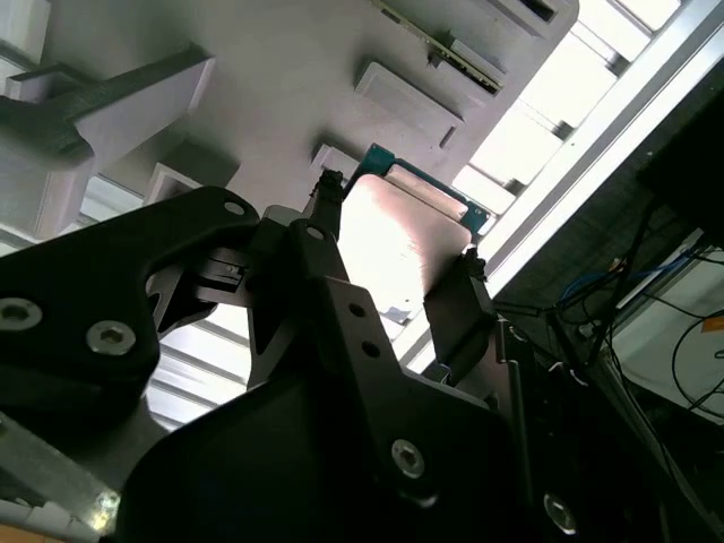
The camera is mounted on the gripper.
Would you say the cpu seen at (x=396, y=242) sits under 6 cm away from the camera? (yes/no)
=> no
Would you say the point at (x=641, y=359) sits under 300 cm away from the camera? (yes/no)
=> yes
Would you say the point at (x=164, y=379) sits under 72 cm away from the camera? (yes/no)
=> yes
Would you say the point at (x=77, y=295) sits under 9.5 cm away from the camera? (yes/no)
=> yes
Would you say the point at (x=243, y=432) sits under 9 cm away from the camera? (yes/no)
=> yes
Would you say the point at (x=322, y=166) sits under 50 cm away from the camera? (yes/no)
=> yes
